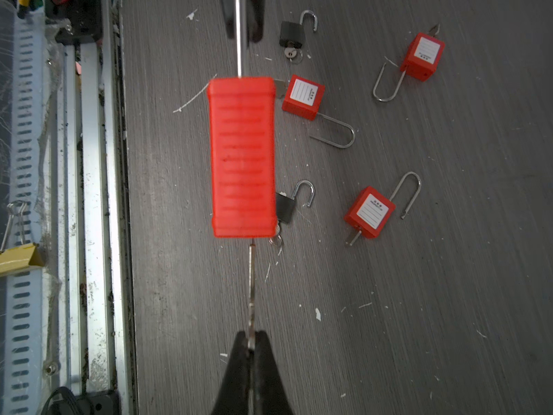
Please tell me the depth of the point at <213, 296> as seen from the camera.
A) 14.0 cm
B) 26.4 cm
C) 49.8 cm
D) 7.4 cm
B)
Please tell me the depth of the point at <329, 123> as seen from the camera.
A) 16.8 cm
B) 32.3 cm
B)
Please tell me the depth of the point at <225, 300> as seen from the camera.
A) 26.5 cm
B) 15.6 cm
A)
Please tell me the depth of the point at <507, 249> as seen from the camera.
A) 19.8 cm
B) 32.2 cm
B)
